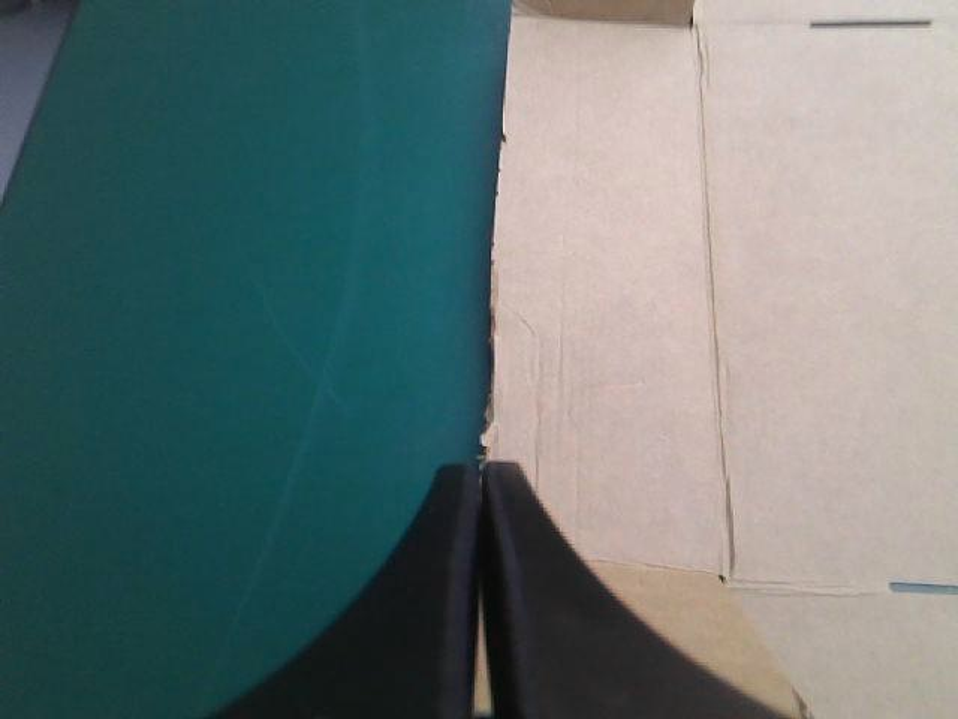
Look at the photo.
Prompt: Please find the distance between the box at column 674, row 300 and the gripper's fingertips. Answer in inches.
Response: 9.5

